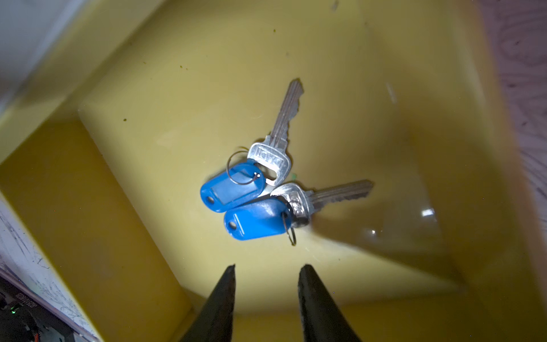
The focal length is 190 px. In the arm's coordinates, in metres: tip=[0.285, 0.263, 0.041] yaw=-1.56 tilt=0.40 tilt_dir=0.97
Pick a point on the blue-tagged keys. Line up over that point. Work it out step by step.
Blue-tagged keys: pixel (259, 218)
Going straight down, the gripper lands at: (285, 243)
Error right in the picture ≈ -0.015 m
Error up in the picture ≈ 0.016 m
Picture right, in the arm's axes = (cos(yaw), sin(yaw)) = (cos(-1.56), sin(-1.56)) = (0.011, -1.000)
Picture up, in the arm's axes = (-sin(yaw), cos(yaw)) = (1.000, 0.011)
Move = error right × picture right + error up × picture up = -0.015 × (0.011, -1.000) + 0.016 × (1.000, 0.011) = (0.016, 0.015) m
Goal = tip + move = (0.285, 0.263) + (0.016, 0.015) = (0.301, 0.278) m
Length of the move = √(0.016² + 0.015²) = 0.022 m
Lined up to begin with (within 0.02 m)? 0.022 ≥ 0.02, so no
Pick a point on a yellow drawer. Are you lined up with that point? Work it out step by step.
Yellow drawer: pixel (119, 206)
Going straight down, the gripper lands at: (285, 243)
Error right in the picture ≈ -0.128 m
Error up in the picture ≈ 0.009 m
Picture right, in the arm's axes = (cos(yaw), sin(yaw)) = (cos(-1.56), sin(-1.56)) = (0.011, -1.000)
Picture up, in the arm's axes = (-sin(yaw), cos(yaw)) = (1.000, 0.011)
Move = error right × picture right + error up × picture up = -0.128 × (0.011, -1.000) + 0.009 × (1.000, 0.011) = (0.008, 0.128) m
Goal = tip + move = (0.285, 0.263) + (0.008, 0.128) = (0.293, 0.391) m
Length of the move = √(0.008² + 0.128²) = 0.128 m
Lined up (within 0.02 m)? 0.128 ≥ 0.02, so no
